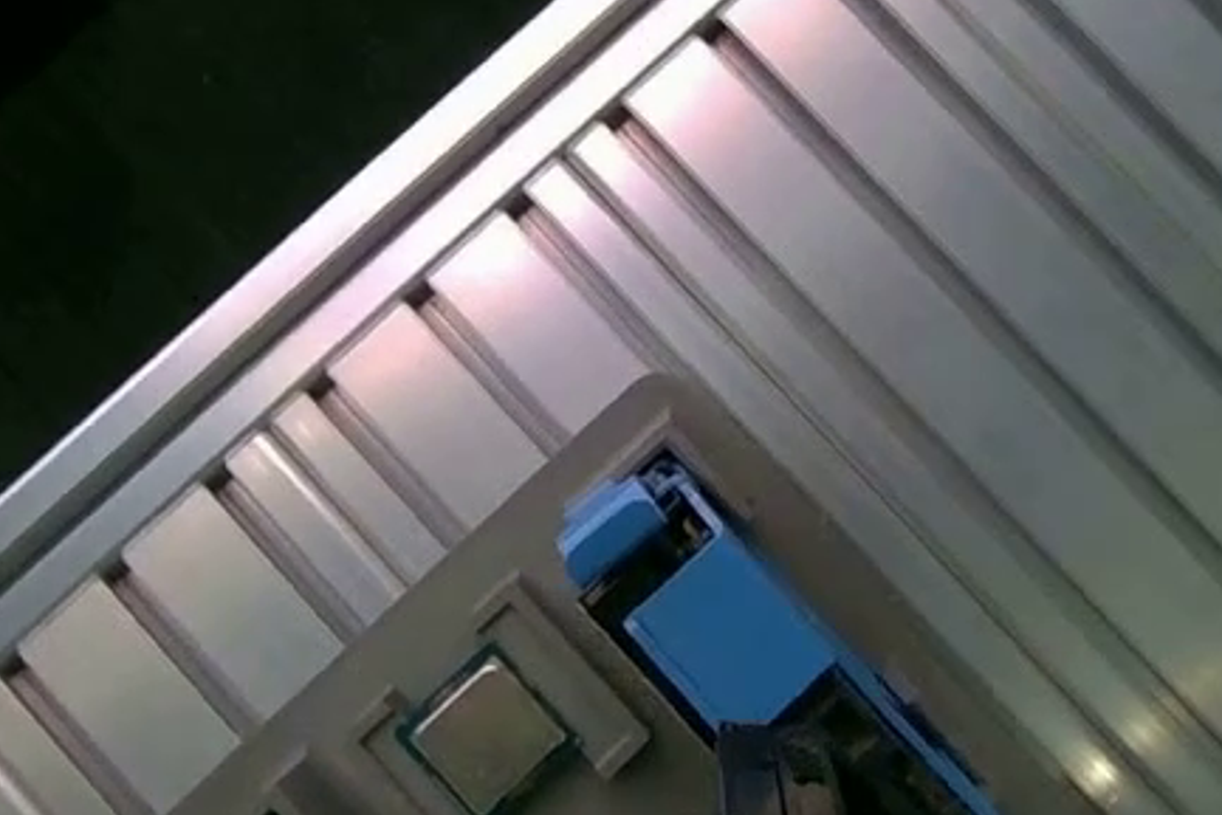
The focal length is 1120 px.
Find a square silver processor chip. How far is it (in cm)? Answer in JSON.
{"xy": [489, 734], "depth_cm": 29.9}
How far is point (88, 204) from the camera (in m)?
1.123
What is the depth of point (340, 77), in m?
1.135
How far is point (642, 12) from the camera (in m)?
0.347
